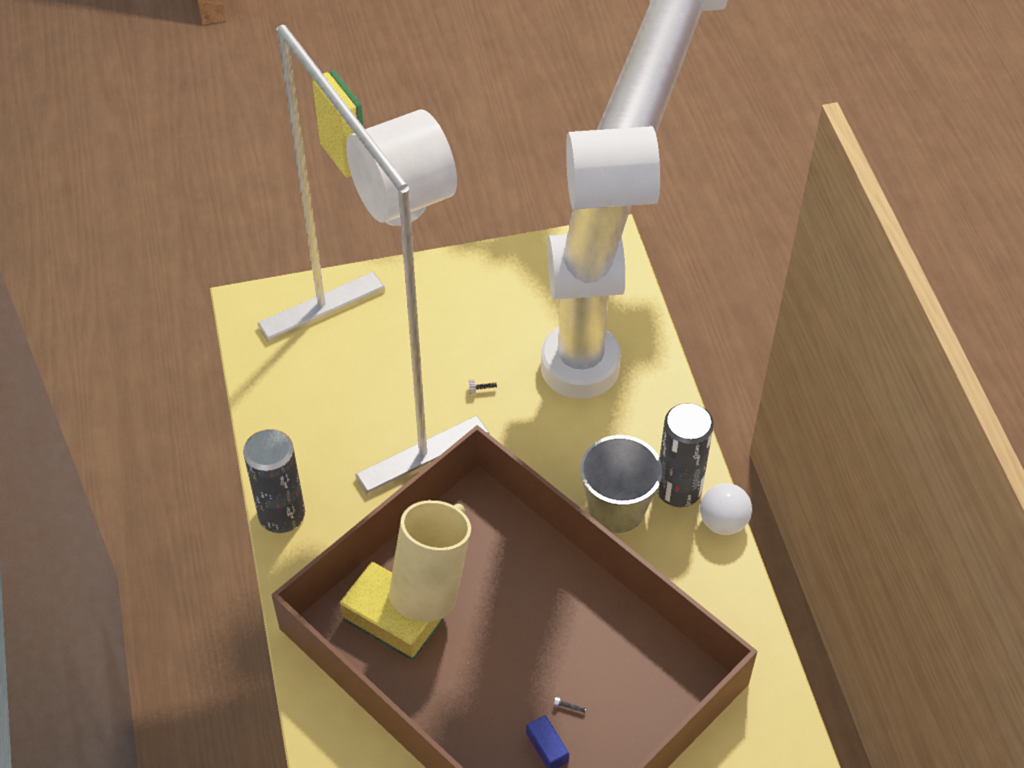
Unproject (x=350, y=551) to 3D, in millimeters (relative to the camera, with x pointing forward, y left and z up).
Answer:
(1751, 173, -180)

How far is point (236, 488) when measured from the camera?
8.574ft

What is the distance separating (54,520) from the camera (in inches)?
78.32

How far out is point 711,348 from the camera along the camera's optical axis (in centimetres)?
278.4

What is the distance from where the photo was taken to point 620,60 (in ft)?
10.54

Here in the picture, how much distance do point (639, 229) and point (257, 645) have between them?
103.6cm

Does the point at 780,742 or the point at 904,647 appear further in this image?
the point at 904,647

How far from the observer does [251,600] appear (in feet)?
8.18

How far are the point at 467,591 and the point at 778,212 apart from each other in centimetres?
142.2

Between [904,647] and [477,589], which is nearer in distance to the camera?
[477,589]

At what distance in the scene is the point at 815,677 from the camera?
7.927 feet

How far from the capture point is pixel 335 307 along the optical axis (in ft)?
6.54

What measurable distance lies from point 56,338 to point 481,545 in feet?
4.16

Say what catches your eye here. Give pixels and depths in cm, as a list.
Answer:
- sponge (382, 616): 170.7 cm
- can (684, 454): 174.7 cm

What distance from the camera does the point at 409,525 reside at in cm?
168.4

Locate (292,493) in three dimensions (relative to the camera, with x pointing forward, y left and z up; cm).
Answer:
(176.3, 23.7, -11.8)

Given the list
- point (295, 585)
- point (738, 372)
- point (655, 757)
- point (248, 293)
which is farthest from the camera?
point (738, 372)

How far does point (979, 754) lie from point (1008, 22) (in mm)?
1841
